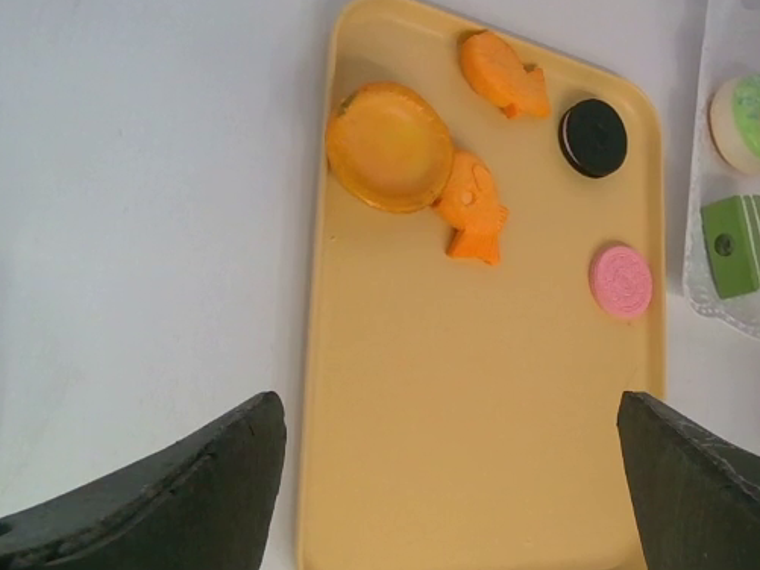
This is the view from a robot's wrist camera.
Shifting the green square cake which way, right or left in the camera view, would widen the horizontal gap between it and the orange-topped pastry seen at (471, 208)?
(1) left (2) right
2
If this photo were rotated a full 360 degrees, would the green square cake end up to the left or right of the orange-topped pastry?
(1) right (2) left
1
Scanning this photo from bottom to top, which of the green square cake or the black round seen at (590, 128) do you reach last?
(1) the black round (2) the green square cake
1
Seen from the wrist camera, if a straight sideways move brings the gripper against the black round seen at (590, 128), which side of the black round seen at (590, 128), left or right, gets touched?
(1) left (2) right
1
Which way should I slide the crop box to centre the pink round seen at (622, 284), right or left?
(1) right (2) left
1
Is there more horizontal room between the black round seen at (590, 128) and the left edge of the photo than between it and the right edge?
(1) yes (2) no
1
